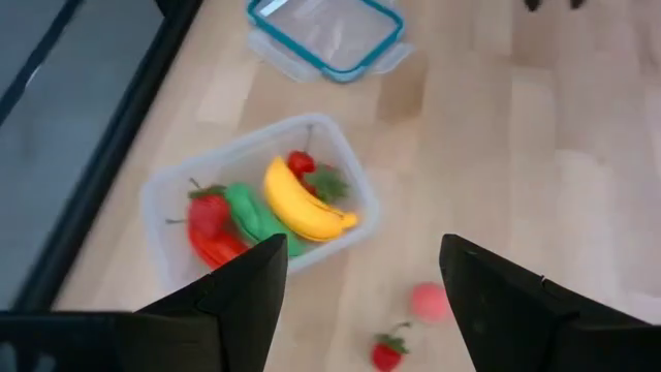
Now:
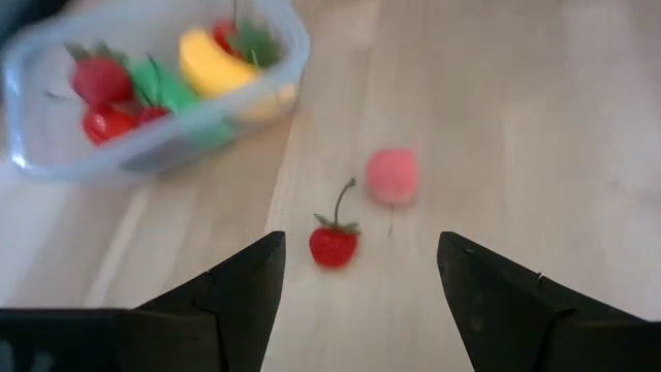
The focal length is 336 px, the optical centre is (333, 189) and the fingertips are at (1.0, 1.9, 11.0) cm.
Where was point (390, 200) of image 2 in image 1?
[428, 323]
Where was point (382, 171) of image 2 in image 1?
[423, 301]
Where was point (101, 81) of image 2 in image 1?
[213, 218]
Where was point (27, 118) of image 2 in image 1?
[162, 239]
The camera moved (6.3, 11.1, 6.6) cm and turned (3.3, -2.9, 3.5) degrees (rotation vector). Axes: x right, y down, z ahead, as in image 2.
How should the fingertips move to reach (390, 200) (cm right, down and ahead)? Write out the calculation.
Match in image 1: (428, 323)
Lens distortion: small
With the camera's turn undone = (428, 323) rotated by (-3.3, 2.9, -3.5) degrees = (458, 342)
Parallax in y = 342 - 200 = 142 px
Pixels from centre = 342 - 189 = 153 px
Depth = (focal length · move down - pixels from centre · move ahead) / parallax = (336 · 11.1 - 153 · 6.6) / 142 = (3729.6 - 1009.8) / 142 = 2719.8 / 142 = 19.2 cm
Right of the camera = (x - centre x) · depth / focal length = (390 - 333) · 19.2 / 336 = 3.3 cm
Down from the camera = (y - centre y) · depth / focal length = (200 - 189) · 19.2 / 336 = 0.6 cm
From the fingertips = (right, down, depth) - fingertips = (3.3, 0.6, 19.2) - (1.0, 1.9, 11.0) = (2.3, -1.3, 8.2) cm
Is that point where the fingertips would close? no
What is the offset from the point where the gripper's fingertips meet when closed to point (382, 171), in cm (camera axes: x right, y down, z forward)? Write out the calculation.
Match in image 1: (423, 301)
Lens distortion: small
With the camera's turn undone = (423, 301) rotated by (-3.3, 2.9, -3.5) degrees = (451, 318)
Parallax in y = 318 - 171 = 147 px
Pixels from centre = 318 - 189 = 129 px
Depth = (focal length · move down - pixels from centre · move ahead) / parallax = (336 · 11.1 - 129 · 6.6) / 147 = (3729.6 - 851.4) / 147 = 2878.2 / 147 = 19.6 cm
Right of the camera = (x - centre x) · depth / focal length = (382 - 333) · 19.6 / 336 = 2.9 cm
Down from the camera = (y - centre y) · depth / focal length = (171 - 189) · 19.6 / 336 = -1.1 cm
From the fingertips = (right, down, depth) - fingertips = (2.9, -1.1, 19.6) - (1.0, 1.9, 11.0) = (1.9, -3.0, 8.6) cm
Is that point where the fingertips would close? no
